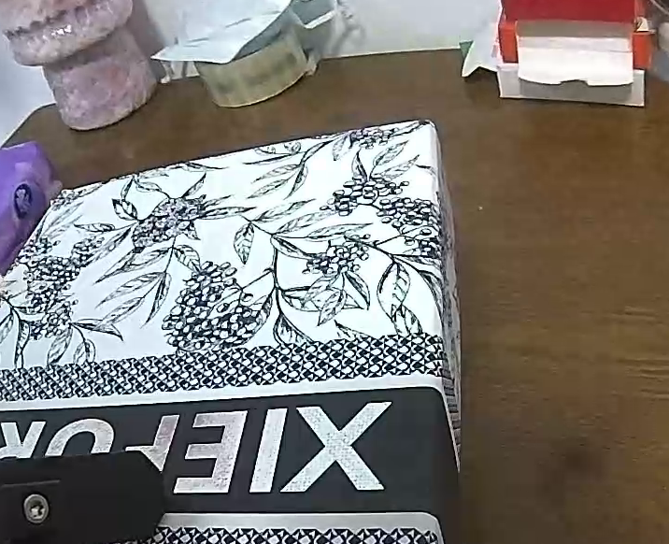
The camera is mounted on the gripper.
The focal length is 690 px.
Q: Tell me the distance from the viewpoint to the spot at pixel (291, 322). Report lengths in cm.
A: The camera is 16.4 centimeters from the spot at pixel (291, 322).
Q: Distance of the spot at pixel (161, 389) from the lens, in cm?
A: I'd estimate 15.7 centimeters.
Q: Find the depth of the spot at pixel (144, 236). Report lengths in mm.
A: Approximately 212 millimeters.
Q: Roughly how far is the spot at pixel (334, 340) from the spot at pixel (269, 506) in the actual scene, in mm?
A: It's about 43 millimeters.
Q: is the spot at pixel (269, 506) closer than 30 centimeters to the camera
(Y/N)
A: Y
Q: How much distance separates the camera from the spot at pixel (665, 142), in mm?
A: Looks like 458 millimeters.
